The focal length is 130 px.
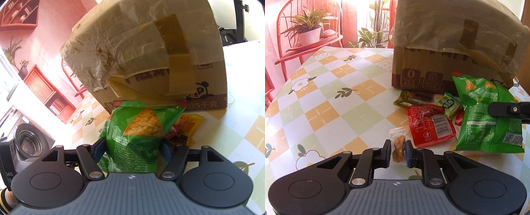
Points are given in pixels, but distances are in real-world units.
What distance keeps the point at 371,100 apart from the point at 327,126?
0.310 feet

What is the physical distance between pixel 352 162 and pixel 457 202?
0.076 metres

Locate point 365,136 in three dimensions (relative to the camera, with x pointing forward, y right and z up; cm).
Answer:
(19.3, -4.8, -4.4)

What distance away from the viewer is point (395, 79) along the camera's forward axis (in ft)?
0.836

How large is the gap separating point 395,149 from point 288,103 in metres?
0.267

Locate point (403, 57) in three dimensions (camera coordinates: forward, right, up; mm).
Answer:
(221, 9, 87)

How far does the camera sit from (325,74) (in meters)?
0.305

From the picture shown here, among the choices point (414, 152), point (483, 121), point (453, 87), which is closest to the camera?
point (414, 152)

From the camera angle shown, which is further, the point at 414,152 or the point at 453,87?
the point at 453,87

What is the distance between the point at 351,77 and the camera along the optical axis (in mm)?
298

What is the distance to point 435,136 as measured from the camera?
0.612 feet

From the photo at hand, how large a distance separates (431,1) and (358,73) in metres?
0.235

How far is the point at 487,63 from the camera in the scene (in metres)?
0.206

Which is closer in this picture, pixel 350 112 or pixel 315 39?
pixel 350 112

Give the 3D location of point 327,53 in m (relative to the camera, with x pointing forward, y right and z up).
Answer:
(0.408, -0.258, 0.202)

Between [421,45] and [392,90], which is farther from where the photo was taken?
[392,90]

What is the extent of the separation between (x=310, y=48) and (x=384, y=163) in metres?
0.820

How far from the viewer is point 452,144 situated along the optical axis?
0.192 metres

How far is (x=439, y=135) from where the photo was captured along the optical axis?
18.6 centimetres

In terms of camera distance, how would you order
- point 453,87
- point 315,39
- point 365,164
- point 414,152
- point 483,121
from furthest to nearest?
point 315,39 > point 453,87 > point 483,121 > point 414,152 > point 365,164

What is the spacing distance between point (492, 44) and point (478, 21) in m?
0.053

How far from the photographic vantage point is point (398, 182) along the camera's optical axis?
0.058m

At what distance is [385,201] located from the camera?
0.046 metres
